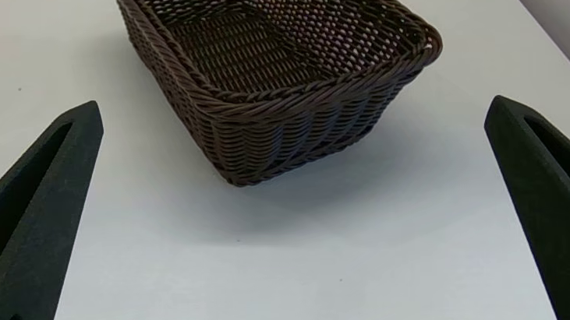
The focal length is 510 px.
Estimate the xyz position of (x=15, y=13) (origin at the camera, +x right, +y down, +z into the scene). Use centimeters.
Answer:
(-33.5, -18.5, 57.6)

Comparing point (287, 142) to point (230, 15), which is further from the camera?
point (230, 15)

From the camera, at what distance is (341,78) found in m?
0.350

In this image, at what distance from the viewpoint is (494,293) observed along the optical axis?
354mm

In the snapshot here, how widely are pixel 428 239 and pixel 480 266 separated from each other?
3.9cm

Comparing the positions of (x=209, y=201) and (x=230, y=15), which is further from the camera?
(x=230, y=15)

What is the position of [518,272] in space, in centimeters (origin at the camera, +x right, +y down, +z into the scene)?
(16.2, 7.9, 37.0)

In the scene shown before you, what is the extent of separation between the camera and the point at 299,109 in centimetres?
33.5

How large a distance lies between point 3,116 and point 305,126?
28.5 centimetres

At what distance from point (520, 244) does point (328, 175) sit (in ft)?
0.489

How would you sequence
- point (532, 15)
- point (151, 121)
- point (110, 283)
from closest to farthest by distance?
1. point (110, 283)
2. point (151, 121)
3. point (532, 15)

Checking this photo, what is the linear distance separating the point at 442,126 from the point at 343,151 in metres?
0.106

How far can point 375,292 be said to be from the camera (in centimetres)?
34.5

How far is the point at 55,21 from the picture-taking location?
56.8 cm

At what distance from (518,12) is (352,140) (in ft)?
1.261

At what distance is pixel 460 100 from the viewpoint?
1.687ft

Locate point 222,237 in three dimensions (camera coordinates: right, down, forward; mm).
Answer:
(-46, 56, 364)

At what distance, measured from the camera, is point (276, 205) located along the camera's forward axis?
0.391 meters

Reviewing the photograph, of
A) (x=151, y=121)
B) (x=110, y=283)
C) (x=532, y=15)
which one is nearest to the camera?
(x=110, y=283)

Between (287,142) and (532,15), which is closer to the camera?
(287,142)

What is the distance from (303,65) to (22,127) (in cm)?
27.7

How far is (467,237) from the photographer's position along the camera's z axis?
0.388 metres

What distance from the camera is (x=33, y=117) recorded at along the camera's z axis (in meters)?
0.437
